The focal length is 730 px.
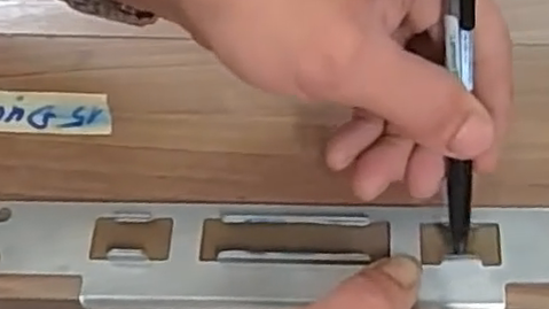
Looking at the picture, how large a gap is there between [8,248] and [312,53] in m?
0.162

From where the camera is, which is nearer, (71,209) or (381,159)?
(381,159)

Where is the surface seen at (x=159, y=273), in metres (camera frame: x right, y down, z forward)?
(-0.044, 0.046, 0.297)

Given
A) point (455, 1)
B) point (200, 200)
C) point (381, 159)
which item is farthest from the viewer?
point (200, 200)

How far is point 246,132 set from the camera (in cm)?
32.1

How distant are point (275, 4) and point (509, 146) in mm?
136

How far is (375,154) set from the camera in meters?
0.271

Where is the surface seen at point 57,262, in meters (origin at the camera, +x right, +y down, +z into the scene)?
(-0.085, 0.042, 0.304)

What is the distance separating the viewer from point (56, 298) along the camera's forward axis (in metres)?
0.301

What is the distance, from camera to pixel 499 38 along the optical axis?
237mm

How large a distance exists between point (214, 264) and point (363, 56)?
0.384 ft

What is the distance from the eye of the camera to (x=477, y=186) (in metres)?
0.296

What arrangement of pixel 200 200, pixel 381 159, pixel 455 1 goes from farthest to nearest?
pixel 200 200
pixel 381 159
pixel 455 1

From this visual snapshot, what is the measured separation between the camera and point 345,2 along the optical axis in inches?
8.55

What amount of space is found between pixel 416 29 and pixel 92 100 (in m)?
0.159

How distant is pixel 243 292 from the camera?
29.0 centimetres

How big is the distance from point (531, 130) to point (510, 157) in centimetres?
1.6

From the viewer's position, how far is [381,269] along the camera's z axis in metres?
0.277

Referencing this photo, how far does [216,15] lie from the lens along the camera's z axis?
0.227 metres

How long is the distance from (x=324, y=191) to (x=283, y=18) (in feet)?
0.336

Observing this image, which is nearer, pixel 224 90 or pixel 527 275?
pixel 527 275

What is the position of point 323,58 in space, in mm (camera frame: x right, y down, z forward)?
(15, -29, 219)
